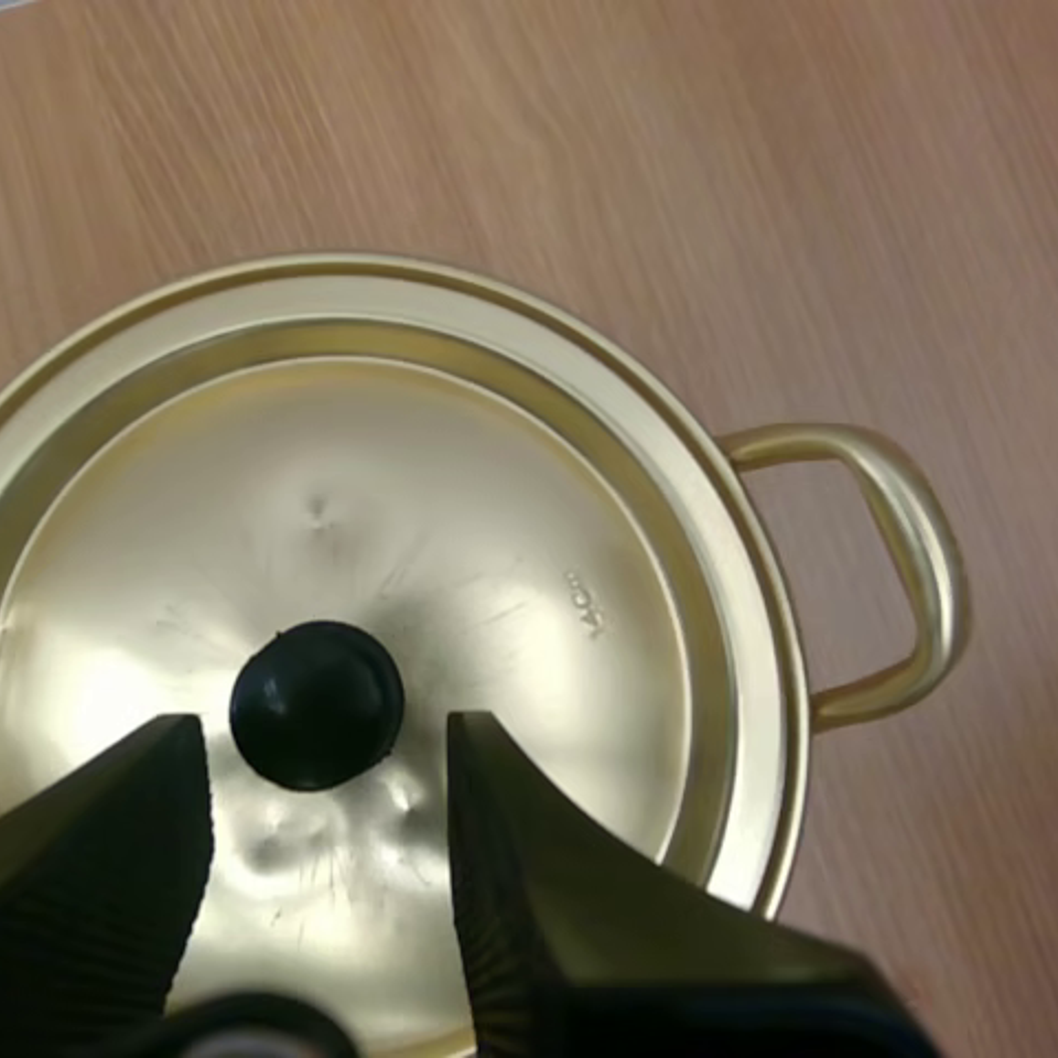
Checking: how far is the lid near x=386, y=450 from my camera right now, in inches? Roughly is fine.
6 in, roughly.
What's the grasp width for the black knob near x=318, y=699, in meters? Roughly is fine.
That'd be about 0.03 m.
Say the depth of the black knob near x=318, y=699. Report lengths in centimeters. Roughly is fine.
13 cm, roughly.
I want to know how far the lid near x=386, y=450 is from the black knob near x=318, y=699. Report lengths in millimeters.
Straight line: 53 mm.
